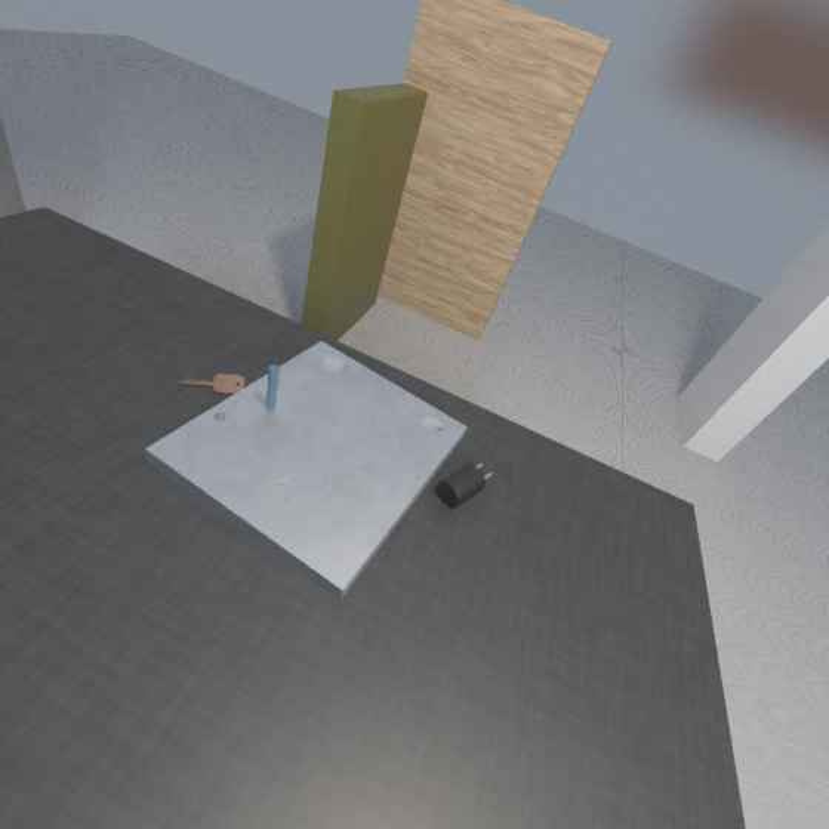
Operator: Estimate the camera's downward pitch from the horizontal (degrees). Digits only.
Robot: 40
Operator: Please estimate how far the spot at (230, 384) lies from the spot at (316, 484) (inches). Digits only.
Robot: 5.8
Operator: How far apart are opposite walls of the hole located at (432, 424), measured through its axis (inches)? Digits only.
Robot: 0.8
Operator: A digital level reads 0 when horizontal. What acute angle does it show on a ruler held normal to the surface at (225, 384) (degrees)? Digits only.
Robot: 89
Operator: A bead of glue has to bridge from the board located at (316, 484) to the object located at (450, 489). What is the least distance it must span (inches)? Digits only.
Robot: 0.3
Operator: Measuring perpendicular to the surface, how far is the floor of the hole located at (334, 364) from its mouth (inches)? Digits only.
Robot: 0.5
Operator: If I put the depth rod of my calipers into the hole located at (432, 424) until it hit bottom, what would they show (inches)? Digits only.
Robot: 0.3
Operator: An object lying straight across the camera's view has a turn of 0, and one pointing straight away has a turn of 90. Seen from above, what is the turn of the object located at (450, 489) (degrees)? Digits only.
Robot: 42
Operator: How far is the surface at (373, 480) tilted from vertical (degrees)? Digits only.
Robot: 89
